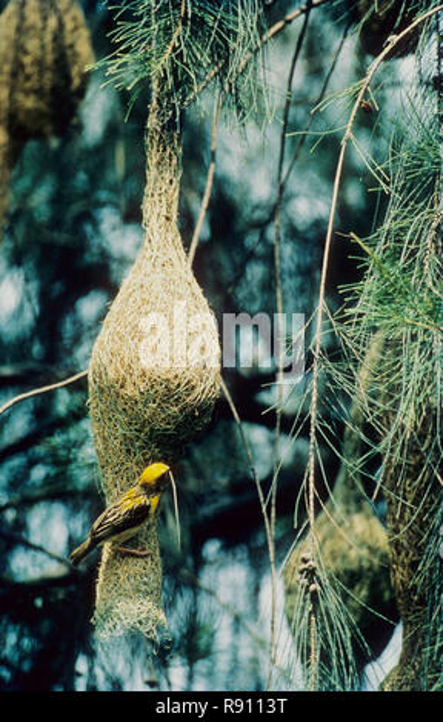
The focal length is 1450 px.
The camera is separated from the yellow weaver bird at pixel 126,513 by 1.53 m.
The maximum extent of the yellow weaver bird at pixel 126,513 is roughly 0.14 m.
